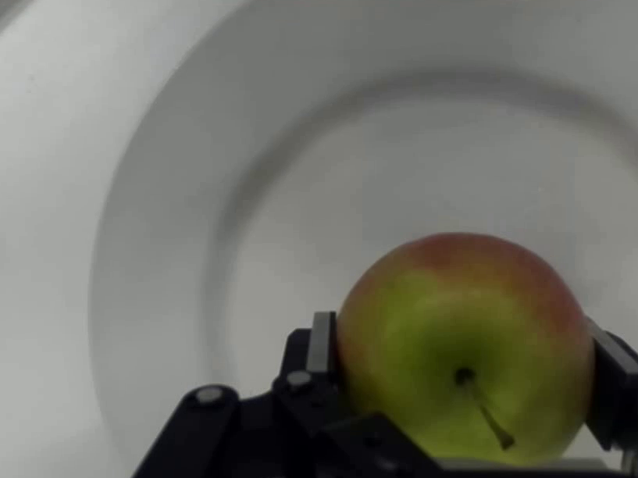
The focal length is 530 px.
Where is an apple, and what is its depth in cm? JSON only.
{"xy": [465, 343], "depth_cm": 13.0}
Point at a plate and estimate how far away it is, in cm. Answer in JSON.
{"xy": [611, 128], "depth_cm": 17.0}
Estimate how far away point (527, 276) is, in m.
0.14
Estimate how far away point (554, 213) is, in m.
0.18
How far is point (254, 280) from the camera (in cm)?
20.2
